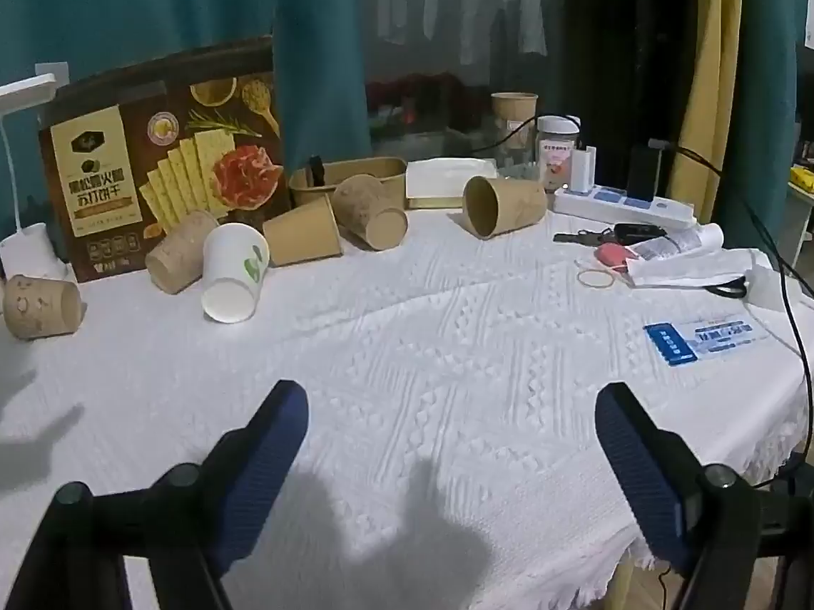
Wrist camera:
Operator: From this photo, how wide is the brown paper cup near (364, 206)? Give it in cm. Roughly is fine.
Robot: 7
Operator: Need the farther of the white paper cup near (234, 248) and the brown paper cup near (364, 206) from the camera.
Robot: brown paper cup
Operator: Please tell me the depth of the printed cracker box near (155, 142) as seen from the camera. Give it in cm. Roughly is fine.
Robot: 43
